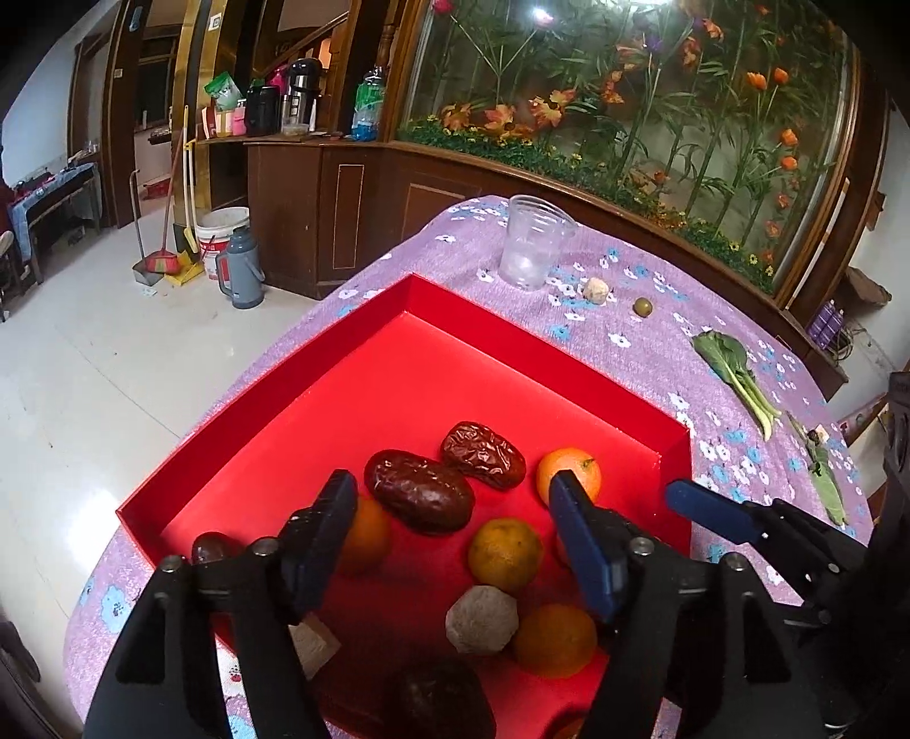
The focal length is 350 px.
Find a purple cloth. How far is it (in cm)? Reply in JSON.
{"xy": [649, 355], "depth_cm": 32.9}
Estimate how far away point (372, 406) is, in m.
0.193
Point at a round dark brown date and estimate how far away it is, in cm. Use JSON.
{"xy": [475, 450], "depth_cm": 16.5}
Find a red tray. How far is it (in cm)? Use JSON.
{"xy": [421, 360], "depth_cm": 23.0}
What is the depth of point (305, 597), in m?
0.066
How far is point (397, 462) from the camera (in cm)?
14.9
